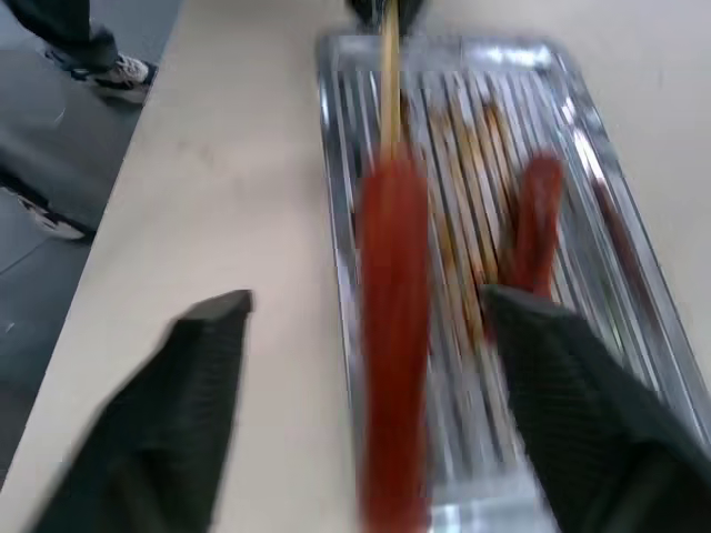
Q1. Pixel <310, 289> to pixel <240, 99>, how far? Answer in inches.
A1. 4.0 in

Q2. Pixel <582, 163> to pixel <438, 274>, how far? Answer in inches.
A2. 3.9 in

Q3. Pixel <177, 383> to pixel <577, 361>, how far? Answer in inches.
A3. 2.4 in

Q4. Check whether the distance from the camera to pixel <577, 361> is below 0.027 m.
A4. No

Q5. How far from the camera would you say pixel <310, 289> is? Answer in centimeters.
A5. 18.4 cm

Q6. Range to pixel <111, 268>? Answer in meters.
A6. 0.173 m

